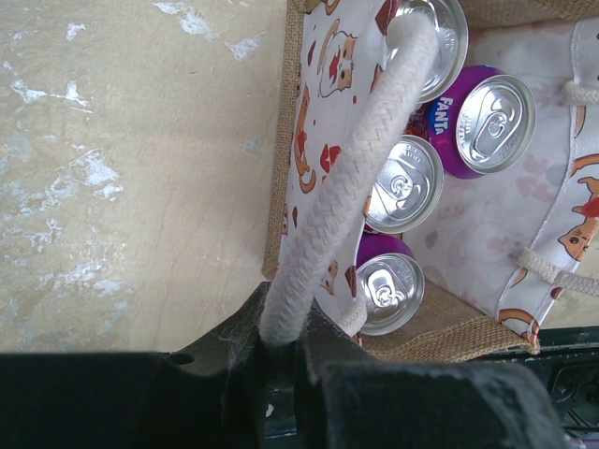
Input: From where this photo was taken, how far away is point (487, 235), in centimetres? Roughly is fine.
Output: 26
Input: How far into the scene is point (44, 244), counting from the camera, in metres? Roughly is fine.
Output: 0.26
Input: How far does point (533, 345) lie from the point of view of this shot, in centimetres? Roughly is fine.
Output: 21
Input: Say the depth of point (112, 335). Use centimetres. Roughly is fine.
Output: 29
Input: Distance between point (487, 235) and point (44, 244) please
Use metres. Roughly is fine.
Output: 0.32
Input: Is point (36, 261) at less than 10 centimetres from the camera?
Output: No
